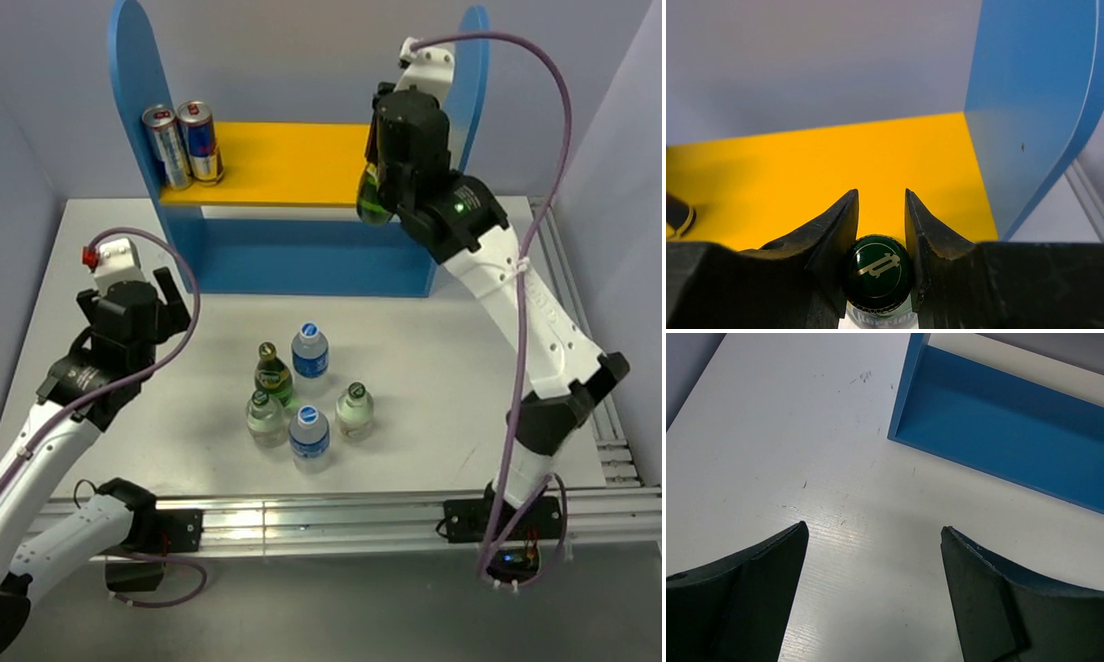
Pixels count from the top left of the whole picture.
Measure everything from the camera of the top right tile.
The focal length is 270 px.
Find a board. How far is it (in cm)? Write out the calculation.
Position in the image: (837, 171)
Edge pixels: (694, 207), (980, 175)
Size in the image = sqrt((980 - 694)^2 + (207 - 175)^2) = 288 px
True size: about 38.7 cm
Depth = focal length * true size / size in the image = 270 * 38.7 / 288 = 36.3 cm
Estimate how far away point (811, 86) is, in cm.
48.3
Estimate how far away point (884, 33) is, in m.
0.414
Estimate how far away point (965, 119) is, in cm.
40.1
